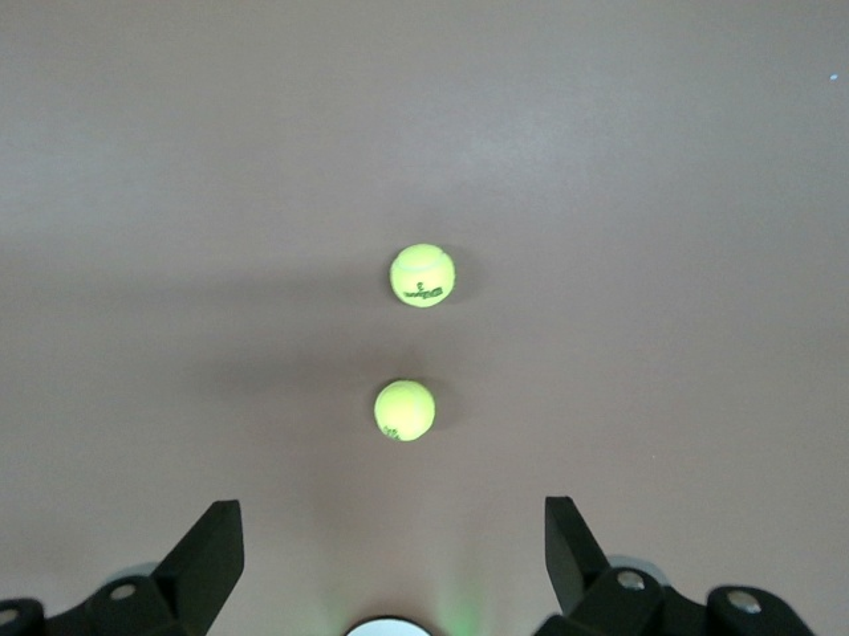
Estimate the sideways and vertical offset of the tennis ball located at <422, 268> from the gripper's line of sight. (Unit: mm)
9 right, 70 up
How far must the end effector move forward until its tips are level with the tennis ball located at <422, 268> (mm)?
370
